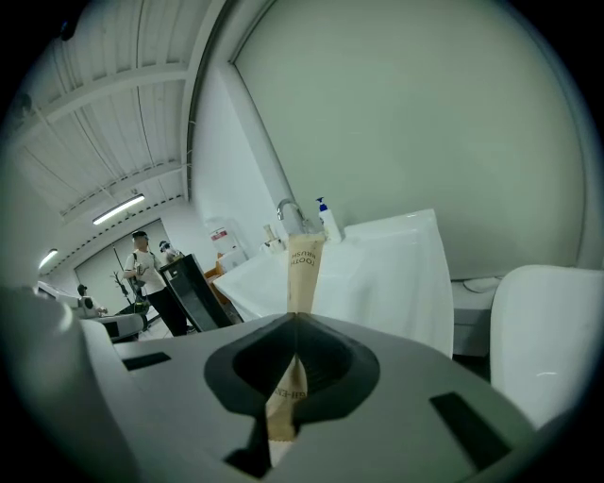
Query: closer to camera: the spot at (396, 255) or the point at (239, 186)?
Result: spot at (396, 255)
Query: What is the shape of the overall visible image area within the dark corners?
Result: The visible image area is roughly circular.
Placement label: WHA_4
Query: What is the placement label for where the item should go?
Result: The placement label is WHA_4.
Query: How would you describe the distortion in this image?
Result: The image shows strong fisheye distortion, with straight edges appearing curved.
Query: At what distance from the camera does the point at (394, 148) appear, in millimetres? Digits only.
Result: 460
Query: Do you think the point at (185, 190) or the point at (204, 258) is closer to the camera?
Result: point at (185, 190)
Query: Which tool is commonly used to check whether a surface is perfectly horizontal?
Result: A spirit level
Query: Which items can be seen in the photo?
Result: The photo shows a white sink with a faucet, a pump bottle, a paper packet, a gripper, ceiling lights and people in the background.
